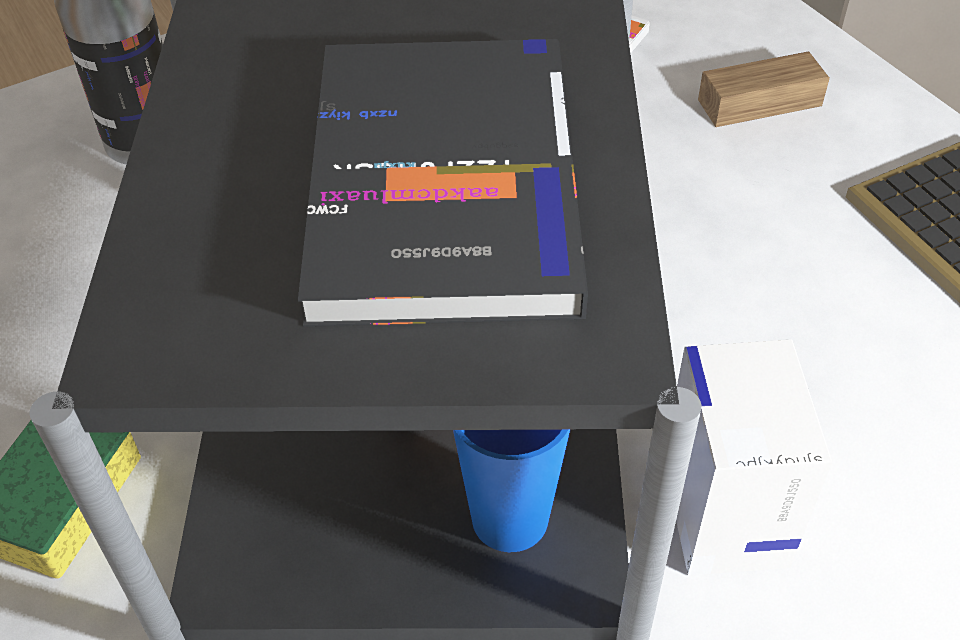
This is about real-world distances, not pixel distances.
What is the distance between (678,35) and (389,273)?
621 millimetres

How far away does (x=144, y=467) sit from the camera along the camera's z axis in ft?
2.43

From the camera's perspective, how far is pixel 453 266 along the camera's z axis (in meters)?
0.51

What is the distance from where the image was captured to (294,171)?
22.93 inches

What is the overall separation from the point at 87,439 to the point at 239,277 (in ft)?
0.33

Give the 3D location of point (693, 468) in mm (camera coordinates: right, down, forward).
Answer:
(122, 85, 649)

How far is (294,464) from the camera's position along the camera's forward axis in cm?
71.9

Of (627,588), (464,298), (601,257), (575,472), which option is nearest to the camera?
(464,298)

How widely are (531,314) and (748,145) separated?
0.49m

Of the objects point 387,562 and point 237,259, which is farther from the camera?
point 387,562

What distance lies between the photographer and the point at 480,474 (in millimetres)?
607

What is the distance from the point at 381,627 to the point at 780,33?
673mm

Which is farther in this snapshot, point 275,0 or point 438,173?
point 275,0

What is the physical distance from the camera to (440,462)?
28.30 inches

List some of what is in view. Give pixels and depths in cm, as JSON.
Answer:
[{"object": "book", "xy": [442, 187], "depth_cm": 54.6}]

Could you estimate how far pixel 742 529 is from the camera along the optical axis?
25.44 inches

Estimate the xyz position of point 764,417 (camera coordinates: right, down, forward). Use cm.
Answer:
(15.5, 5.3, 61.7)

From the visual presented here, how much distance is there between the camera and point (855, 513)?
711mm
